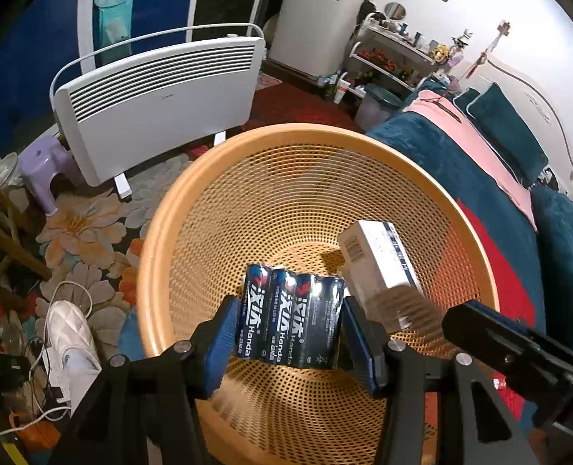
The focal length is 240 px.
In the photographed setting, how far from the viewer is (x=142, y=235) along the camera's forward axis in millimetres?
691

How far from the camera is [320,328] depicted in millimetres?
102

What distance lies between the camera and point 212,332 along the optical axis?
83mm

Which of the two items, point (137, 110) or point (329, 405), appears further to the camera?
point (137, 110)

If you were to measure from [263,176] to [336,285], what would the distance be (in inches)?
4.44

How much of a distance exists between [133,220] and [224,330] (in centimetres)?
81.1

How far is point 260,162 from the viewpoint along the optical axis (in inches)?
6.97

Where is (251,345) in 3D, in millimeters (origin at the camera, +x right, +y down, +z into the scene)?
(-16, 51, 98)

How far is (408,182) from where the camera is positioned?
21.0 centimetres

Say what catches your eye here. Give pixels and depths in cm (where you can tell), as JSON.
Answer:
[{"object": "lilac stool", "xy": [44, 170]}, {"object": "white panel heater", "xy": [160, 101], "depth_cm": 61.1}, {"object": "orange mesh basket", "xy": [225, 166]}]

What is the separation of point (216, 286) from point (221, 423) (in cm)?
10.7

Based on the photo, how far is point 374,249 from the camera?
7.26 inches

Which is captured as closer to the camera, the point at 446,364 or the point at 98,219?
the point at 446,364

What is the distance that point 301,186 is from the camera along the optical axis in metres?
0.214

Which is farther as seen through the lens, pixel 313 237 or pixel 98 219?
pixel 98 219

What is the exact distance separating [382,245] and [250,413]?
0.166 m

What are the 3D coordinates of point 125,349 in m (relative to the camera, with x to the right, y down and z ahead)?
(-0.185, 0.131, 0.199)

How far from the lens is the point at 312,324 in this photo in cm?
10.2
